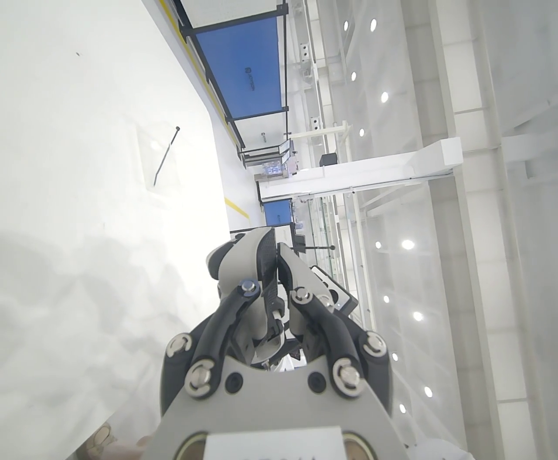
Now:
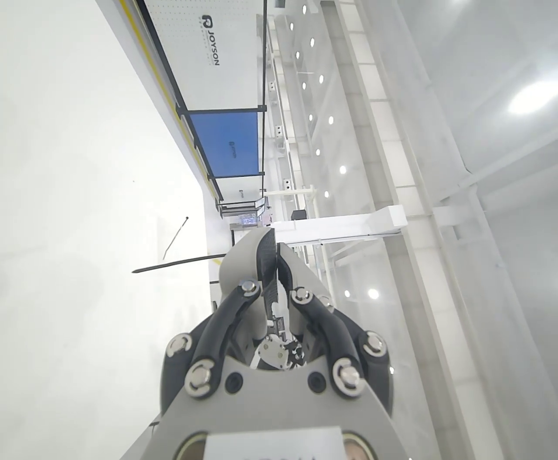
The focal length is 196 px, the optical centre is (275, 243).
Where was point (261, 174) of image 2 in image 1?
[285, 110]
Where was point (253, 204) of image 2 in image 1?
[277, 149]
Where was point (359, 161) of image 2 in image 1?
[408, 82]
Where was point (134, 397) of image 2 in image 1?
[128, 349]
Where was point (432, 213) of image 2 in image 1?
[499, 145]
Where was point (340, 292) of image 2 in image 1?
[370, 243]
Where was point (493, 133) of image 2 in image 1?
out of view
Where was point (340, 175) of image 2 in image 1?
[381, 105]
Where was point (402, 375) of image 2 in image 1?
[430, 321]
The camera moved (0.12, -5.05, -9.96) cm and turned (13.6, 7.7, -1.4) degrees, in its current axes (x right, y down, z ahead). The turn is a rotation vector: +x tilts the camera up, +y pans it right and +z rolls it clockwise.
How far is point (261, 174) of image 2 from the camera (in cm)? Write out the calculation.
Match in image 1: (285, 110)
Lens distortion: small
With the camera's turn undone = (285, 110) rotated by (-13.6, -7.7, 1.4) degrees = (261, 169)
Shift in y = 169 − 174 = -5 px, too small to triangulate
Depth ≈ 328.6 cm
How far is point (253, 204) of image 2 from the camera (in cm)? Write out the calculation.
Match in image 1: (277, 149)
Lens distortion: small
With the camera's turn undone = (277, 149) rotated by (-13.6, -7.7, 1.4) degrees = (253, 201)
Shift in y = 201 − 204 = -3 px, too small to triangulate
Depth ≈ 414.6 cm
